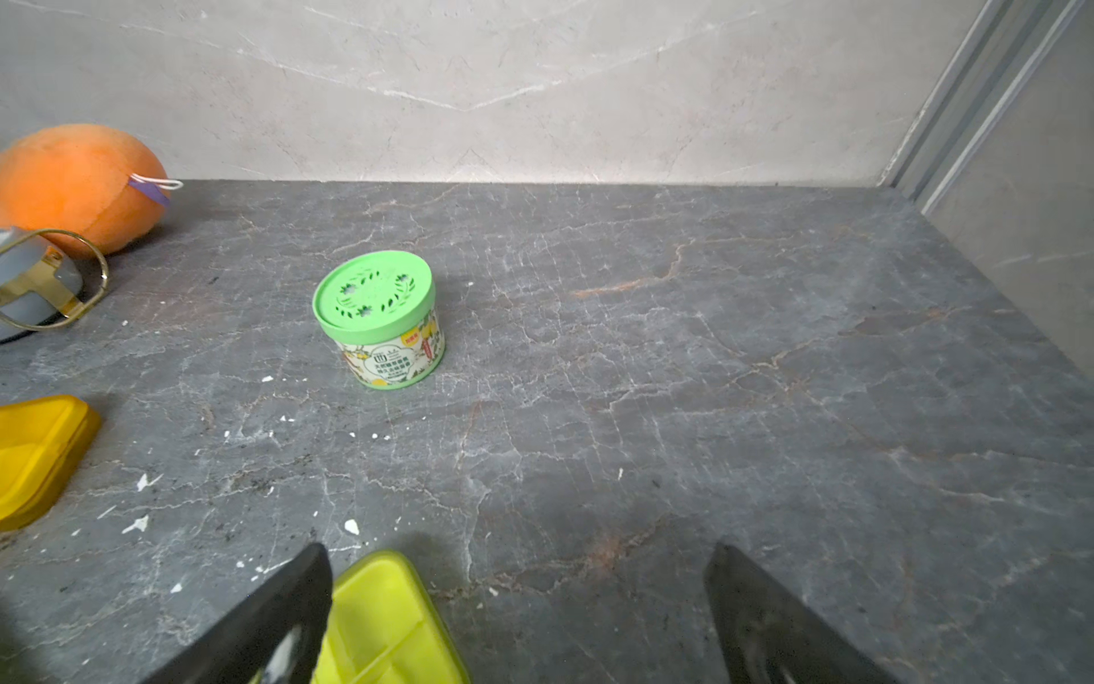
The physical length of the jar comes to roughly 8 centimetres.
